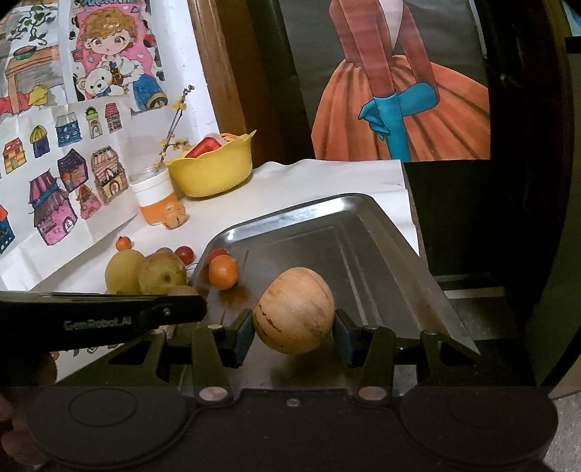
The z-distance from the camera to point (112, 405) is 4.3 cm.
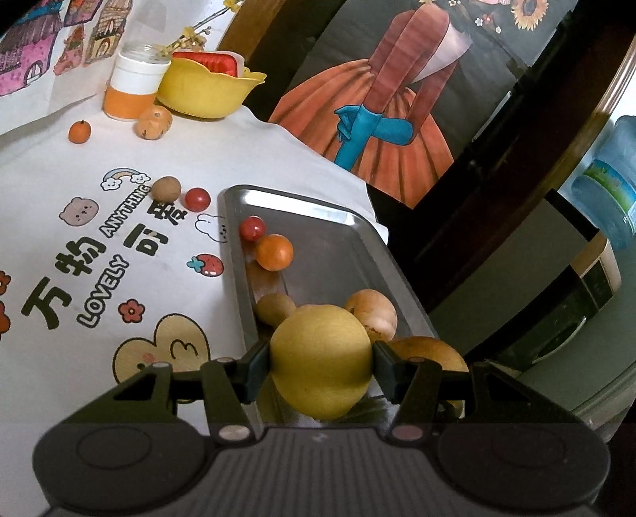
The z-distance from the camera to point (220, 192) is 30.6 cm.
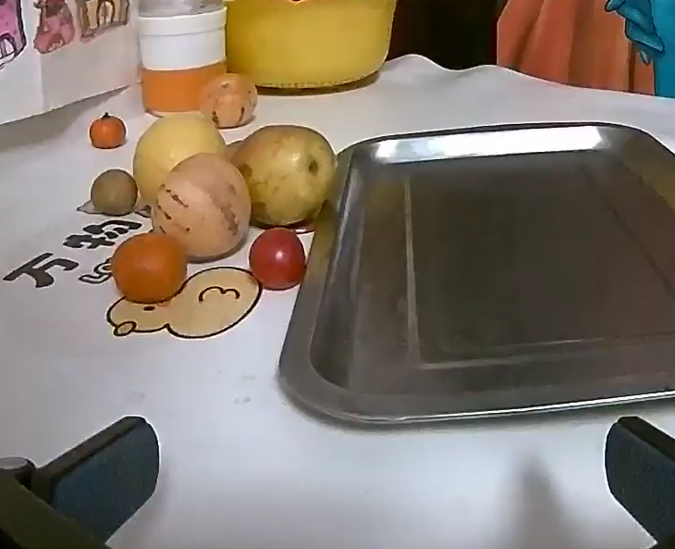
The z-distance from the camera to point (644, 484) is 10.8 cm.
